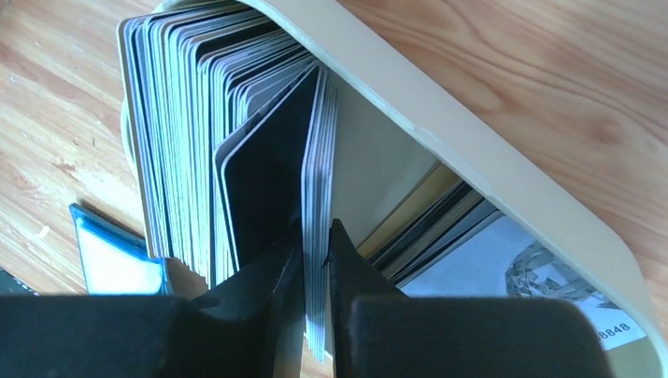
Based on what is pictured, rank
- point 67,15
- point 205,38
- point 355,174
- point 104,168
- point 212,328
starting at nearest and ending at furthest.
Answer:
point 212,328 → point 205,38 → point 355,174 → point 67,15 → point 104,168

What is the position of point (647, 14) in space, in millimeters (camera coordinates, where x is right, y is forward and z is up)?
(83, 103, 46)

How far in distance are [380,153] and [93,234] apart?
8.27 inches

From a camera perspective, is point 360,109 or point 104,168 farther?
point 104,168

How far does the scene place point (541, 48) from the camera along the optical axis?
0.384 ft

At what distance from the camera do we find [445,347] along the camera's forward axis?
0.103ft

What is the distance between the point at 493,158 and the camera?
0.11m

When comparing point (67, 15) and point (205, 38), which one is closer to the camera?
point (205, 38)

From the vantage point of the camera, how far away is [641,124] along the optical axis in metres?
0.12

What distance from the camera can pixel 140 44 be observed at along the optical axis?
0.10m

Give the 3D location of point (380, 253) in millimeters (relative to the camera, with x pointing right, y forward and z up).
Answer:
(19, 165, -26)

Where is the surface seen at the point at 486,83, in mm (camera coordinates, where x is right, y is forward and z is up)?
(49, 128, 34)

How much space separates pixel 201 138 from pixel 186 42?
25mm

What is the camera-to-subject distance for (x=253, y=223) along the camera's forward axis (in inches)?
4.41

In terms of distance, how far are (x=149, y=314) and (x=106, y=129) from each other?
224mm

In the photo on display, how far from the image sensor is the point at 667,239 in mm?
129

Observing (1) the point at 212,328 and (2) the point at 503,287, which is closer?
(1) the point at 212,328

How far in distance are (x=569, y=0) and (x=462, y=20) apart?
29 mm

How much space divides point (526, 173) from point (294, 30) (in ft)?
0.26

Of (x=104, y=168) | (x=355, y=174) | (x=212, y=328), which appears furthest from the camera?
(x=104, y=168)

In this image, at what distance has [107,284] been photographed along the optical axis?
286 millimetres

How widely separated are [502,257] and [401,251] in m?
0.04

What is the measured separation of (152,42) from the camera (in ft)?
0.33
